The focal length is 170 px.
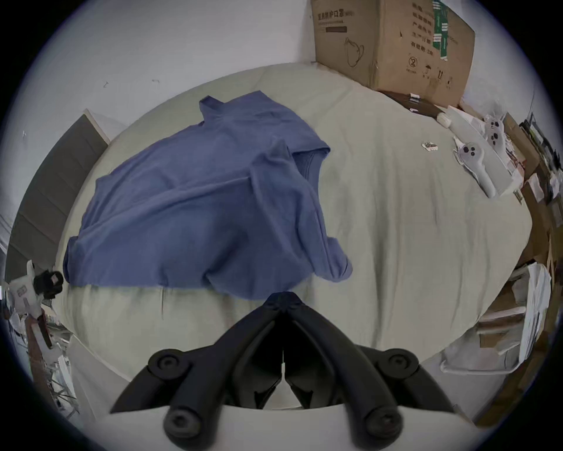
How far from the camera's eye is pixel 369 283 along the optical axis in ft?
0.437

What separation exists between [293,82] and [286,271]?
55.0 cm

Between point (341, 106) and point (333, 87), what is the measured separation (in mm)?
149

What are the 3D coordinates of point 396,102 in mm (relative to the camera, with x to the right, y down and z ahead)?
(324, -348, 308)

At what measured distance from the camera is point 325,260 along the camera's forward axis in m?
0.142

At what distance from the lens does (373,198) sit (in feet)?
0.567

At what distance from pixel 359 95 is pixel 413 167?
0.292 m

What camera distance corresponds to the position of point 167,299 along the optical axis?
14.6 cm

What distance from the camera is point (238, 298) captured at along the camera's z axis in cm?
14.3

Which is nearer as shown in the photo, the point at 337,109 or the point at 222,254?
the point at 222,254

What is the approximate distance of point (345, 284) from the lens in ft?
0.447

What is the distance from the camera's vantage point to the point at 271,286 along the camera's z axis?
0.464 feet

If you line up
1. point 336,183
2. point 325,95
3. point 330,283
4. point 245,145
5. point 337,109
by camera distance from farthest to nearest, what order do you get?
point 325,95
point 337,109
point 245,145
point 336,183
point 330,283

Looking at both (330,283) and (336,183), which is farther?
(336,183)

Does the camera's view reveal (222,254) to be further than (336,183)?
No

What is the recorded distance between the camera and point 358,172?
0.194 metres

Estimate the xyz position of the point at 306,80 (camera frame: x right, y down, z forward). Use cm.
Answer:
(8.2, -47.7, 40.6)

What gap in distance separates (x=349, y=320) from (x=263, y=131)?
0.283 metres

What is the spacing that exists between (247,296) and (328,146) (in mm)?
212

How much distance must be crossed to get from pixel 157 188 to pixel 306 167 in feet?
0.794

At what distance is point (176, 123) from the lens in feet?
1.212

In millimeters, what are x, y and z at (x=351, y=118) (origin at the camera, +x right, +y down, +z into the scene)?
(134, -205, 259)

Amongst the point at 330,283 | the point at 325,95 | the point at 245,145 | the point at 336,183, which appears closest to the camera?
the point at 330,283
